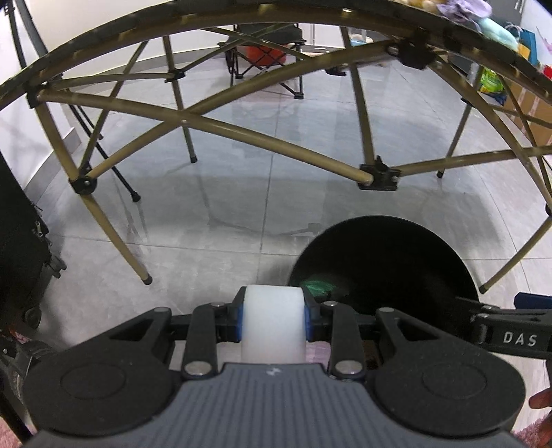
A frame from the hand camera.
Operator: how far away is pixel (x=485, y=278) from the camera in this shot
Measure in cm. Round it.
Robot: It's about 51 centimeters away.
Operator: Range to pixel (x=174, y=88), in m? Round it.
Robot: That's 0.56 meters.
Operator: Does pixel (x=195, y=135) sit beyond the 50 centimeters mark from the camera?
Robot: Yes
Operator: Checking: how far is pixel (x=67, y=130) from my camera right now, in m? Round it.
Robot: Looks like 0.82 meters.
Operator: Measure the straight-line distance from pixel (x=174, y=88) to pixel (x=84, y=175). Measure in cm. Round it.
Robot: approx 41 centimeters
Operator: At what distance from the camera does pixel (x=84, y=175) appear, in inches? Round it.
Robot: About 11 inches from the camera.
